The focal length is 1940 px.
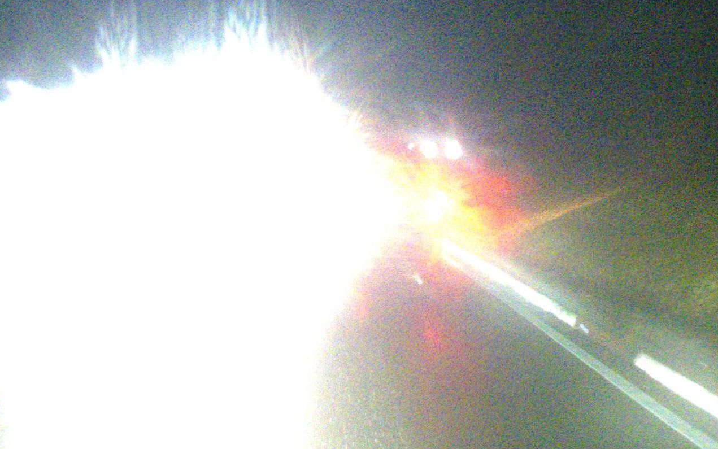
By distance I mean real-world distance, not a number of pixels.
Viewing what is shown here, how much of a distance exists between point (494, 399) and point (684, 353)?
7.70 ft

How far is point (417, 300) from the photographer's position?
2231cm

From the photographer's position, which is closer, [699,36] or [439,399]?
[439,399]

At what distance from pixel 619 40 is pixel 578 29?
6.96 metres

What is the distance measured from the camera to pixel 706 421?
12036mm

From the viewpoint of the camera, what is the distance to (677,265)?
2281 centimetres

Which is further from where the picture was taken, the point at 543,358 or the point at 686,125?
the point at 686,125

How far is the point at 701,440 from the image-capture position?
11.0 meters

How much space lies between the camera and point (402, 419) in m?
11.4

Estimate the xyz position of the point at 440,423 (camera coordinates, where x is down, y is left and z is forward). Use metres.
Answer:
(1.15, -0.48, 11.31)

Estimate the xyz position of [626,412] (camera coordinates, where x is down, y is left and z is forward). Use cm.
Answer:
(119, -170, 1225)

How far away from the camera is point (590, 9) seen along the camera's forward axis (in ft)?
163

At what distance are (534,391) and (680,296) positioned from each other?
8.03 meters

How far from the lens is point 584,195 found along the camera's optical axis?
42.7 m

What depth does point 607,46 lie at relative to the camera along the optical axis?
48.5 meters

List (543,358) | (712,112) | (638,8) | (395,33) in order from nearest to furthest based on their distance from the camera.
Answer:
(543,358) → (712,112) → (638,8) → (395,33)

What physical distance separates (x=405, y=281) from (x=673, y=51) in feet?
69.8

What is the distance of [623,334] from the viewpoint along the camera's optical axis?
16734 millimetres

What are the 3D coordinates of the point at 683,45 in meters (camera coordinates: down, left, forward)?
(-4.10, -7.48, 44.38)

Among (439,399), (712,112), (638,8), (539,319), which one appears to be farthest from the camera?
(638,8)

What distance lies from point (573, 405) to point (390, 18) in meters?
64.7

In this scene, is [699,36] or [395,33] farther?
[395,33]

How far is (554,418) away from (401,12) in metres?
65.5
